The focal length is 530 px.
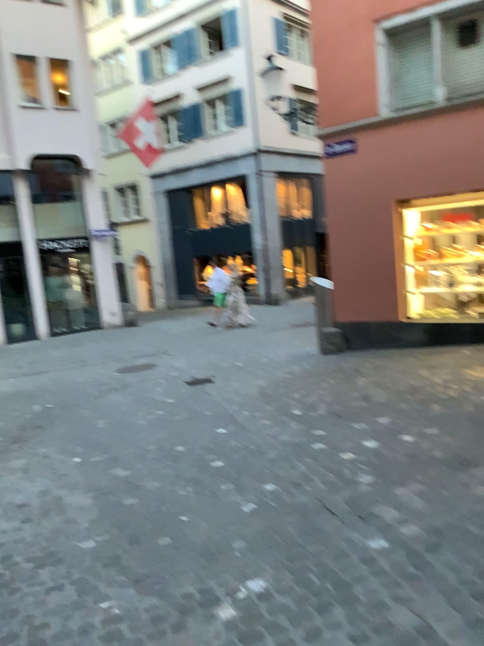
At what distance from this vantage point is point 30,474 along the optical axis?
4359 millimetres

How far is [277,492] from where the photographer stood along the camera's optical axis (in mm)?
3584

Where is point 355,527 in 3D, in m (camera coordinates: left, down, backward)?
(-0.64, 1.17, -2.97)

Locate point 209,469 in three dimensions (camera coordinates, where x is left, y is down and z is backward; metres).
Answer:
(0.24, 1.18, -4.12)

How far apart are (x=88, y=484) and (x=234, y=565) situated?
1729mm

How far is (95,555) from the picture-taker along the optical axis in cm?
292

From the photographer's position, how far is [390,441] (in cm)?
434

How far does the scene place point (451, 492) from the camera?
3.28 m

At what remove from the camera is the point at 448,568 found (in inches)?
96.8

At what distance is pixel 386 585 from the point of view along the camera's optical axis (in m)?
2.37

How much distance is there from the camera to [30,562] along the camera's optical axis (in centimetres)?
290

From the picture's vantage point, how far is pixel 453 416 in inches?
188

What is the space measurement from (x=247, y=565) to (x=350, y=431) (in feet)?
7.41

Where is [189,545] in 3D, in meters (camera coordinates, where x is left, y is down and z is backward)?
(0.29, 1.26, -2.94)

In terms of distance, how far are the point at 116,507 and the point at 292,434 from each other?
5.97 ft
